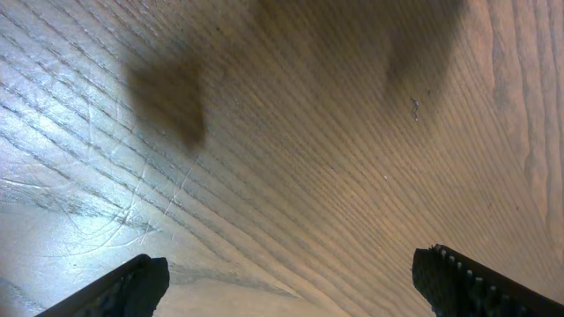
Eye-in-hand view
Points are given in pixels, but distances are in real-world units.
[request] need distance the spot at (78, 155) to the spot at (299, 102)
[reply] about 9.5 cm
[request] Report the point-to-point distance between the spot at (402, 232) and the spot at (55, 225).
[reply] about 20.1 cm
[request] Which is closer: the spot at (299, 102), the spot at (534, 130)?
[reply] the spot at (299, 102)
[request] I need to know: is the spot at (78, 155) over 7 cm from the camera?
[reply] yes
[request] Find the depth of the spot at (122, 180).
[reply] about 12.3 cm
